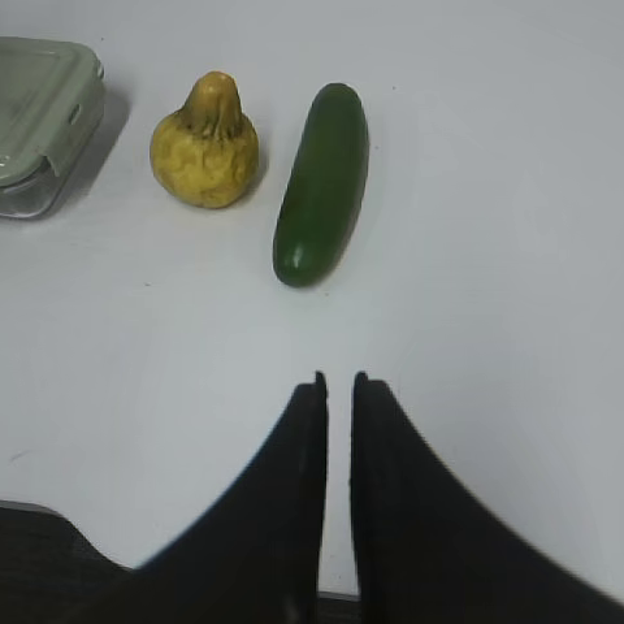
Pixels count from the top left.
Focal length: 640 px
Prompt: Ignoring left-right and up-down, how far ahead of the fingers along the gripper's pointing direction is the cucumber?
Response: approx. 28.9 cm

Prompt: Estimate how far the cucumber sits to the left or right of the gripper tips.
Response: left: 0.5 cm

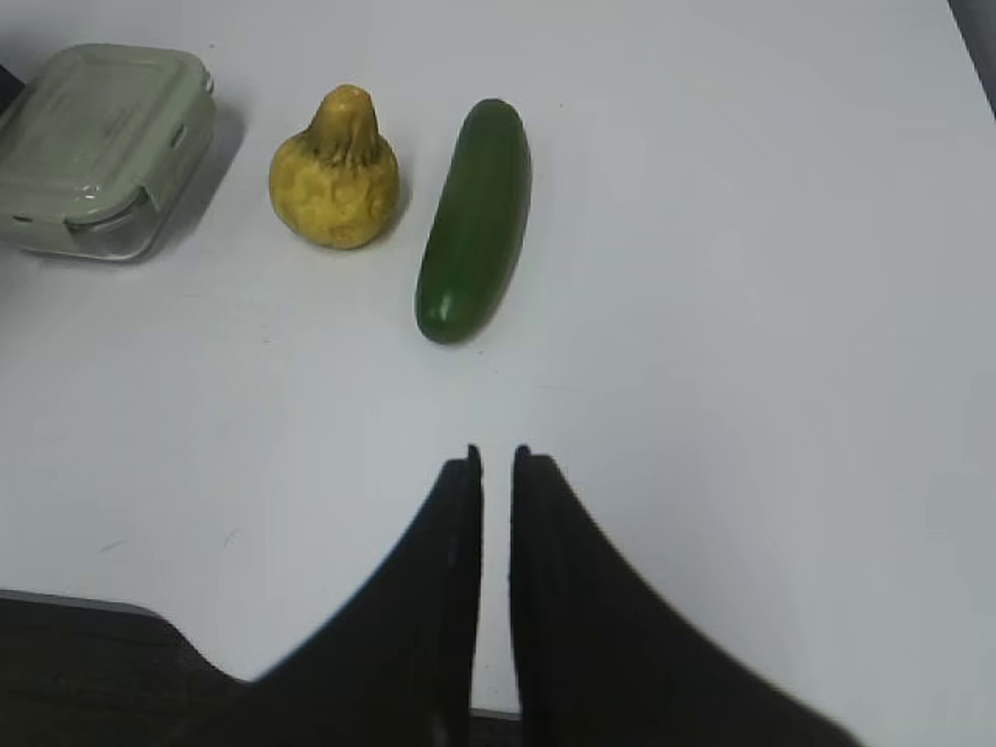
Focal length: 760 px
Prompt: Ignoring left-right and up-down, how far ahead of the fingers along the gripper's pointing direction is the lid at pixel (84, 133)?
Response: approx. 33.4 cm

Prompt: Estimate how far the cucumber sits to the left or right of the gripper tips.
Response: left: 0.5 cm

